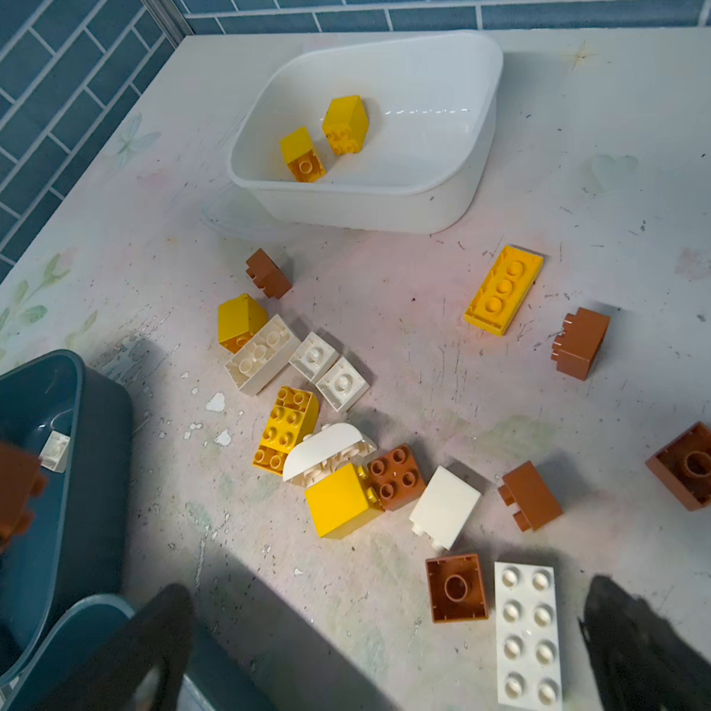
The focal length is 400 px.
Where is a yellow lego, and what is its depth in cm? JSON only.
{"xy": [491, 312], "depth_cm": 29.9}
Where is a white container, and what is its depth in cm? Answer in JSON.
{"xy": [432, 134], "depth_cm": 39.8}
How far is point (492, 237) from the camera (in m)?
0.337
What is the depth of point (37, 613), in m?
0.349
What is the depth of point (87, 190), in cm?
60.3
